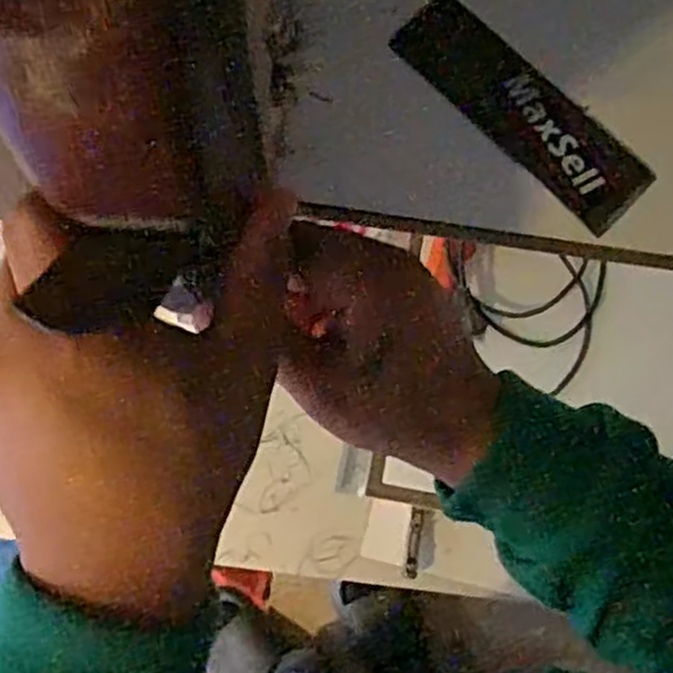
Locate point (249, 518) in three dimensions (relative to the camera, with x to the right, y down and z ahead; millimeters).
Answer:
(-97, 203, 890)

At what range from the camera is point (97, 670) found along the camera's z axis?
0.231m

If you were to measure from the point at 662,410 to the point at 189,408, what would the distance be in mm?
728

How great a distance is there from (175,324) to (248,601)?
3.377ft

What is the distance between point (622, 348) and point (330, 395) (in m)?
0.628

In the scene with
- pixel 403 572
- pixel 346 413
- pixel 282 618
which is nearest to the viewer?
pixel 346 413

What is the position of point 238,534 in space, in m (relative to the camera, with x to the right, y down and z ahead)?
(-0.106, 0.217, 0.876)

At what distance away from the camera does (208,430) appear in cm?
24.9

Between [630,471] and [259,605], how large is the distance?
3.111ft

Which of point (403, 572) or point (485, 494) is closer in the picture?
point (485, 494)

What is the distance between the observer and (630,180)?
1.138 ft

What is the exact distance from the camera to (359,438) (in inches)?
13.12

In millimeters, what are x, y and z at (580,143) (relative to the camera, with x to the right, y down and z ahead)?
(112, -89, 346)

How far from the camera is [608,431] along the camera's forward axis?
348 millimetres

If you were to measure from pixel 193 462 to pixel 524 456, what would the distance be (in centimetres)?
16.6

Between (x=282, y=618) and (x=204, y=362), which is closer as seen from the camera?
(x=204, y=362)

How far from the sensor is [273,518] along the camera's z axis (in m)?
0.902

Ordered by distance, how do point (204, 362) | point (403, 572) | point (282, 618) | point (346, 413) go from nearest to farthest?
point (204, 362) < point (346, 413) < point (403, 572) < point (282, 618)

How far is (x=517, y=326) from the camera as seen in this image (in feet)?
3.068

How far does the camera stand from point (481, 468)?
34.2 centimetres

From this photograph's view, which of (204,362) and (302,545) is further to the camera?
(302,545)

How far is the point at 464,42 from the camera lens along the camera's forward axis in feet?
1.168

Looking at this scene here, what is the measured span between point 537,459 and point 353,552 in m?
0.586
